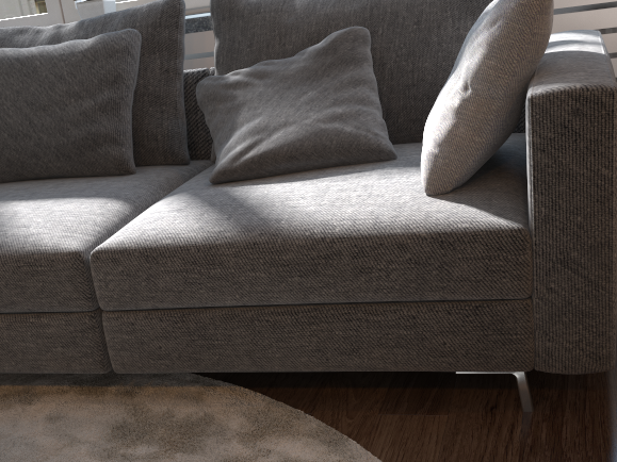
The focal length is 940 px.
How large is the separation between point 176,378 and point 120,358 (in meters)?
0.22

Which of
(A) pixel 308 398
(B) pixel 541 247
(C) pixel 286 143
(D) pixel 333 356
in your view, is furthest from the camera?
(C) pixel 286 143

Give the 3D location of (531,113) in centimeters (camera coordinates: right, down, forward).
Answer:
(40, -21, 179)

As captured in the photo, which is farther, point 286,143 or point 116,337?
point 286,143

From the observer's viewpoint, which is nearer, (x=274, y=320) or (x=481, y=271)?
(x=481, y=271)

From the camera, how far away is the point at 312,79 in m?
2.55

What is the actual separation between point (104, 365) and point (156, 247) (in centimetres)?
33

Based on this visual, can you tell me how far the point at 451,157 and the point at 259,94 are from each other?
0.71m

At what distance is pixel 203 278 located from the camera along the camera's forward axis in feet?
6.63

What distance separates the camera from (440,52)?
2593 millimetres

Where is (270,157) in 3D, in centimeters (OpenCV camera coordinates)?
(-10, -18, 237)

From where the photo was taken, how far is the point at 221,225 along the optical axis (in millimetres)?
2075

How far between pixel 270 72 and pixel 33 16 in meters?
1.41

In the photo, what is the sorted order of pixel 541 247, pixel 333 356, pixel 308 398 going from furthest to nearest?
pixel 308 398 > pixel 333 356 > pixel 541 247

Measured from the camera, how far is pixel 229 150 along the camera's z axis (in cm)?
245

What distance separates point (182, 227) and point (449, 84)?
0.65 metres

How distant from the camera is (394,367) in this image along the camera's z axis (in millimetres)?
1987

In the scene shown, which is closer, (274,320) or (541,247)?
(541,247)

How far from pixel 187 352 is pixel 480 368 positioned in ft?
2.10

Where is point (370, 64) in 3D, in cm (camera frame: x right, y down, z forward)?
(16, -43, 258)

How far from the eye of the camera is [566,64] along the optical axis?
2050 mm

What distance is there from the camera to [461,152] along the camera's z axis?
202cm

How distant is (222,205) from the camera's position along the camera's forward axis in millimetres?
2201
